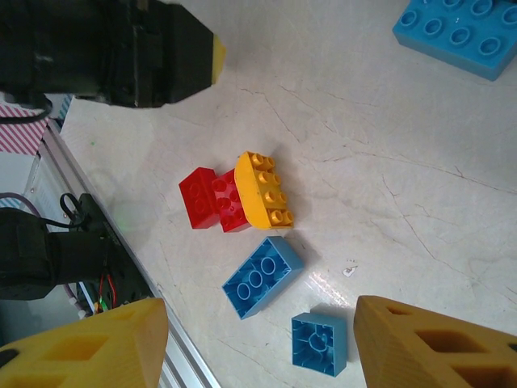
Select right or left: which side of the blue brick seen at (318, 335) is the red lego seen at (196, 190) on in the image?
A. right
B. left

B

Which horizontal side of the blue lego seen at (273, 266) does the robot's hand occupy in the photo?
A. left
B. right

A

